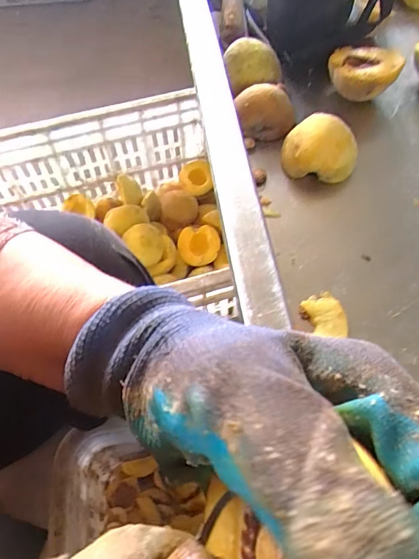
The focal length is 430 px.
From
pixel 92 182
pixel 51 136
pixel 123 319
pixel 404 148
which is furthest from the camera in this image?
pixel 92 182

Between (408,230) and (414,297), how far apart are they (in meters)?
0.061

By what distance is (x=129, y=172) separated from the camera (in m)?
0.745

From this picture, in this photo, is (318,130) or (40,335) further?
(318,130)

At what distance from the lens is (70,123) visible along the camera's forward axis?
633 mm

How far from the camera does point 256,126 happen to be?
39.4 centimetres

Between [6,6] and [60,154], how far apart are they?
1.191m

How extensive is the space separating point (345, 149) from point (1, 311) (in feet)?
0.956

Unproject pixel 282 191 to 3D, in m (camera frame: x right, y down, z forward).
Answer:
(0.063, -0.075, 0.365)

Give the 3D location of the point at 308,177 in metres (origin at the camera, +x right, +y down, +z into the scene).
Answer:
(0.086, -0.089, 0.371)

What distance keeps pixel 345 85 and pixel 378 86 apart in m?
0.030

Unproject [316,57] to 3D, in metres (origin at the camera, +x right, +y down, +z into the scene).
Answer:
(0.115, -0.238, 0.458)

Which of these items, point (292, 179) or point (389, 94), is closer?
point (292, 179)

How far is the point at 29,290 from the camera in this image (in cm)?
17.5

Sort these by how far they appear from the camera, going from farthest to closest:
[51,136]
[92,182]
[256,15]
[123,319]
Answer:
[92,182] > [51,136] > [256,15] > [123,319]

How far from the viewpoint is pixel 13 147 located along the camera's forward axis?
63.5 cm

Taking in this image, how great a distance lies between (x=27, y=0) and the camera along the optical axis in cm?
146.5

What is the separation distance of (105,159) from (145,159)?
0.070 m

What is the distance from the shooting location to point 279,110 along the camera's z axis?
1.281ft

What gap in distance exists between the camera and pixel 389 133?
16.00 inches

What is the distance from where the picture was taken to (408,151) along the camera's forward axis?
1.289ft

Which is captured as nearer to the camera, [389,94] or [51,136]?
[389,94]

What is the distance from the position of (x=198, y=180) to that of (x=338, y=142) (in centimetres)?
41.9
